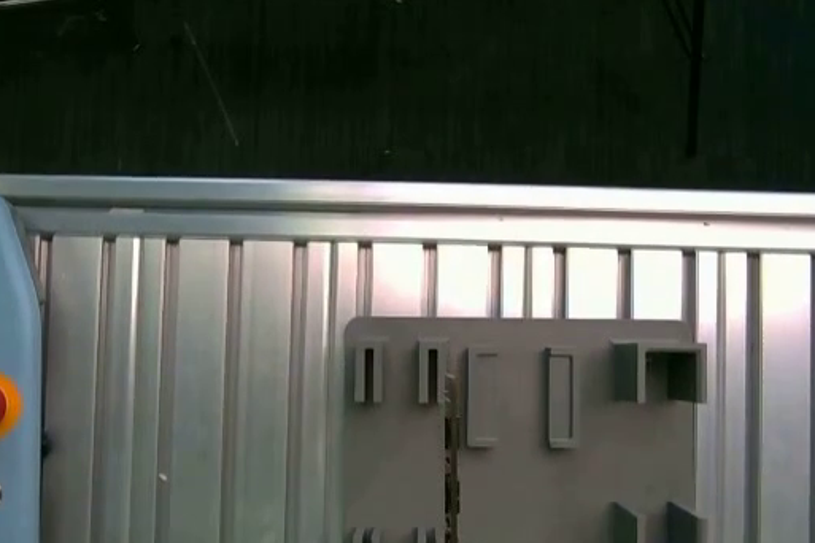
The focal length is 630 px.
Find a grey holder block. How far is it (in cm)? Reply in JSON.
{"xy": [653, 370], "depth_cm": 37.4}
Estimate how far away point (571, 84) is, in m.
1.180
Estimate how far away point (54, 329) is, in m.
0.380
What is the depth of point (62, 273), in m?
0.382
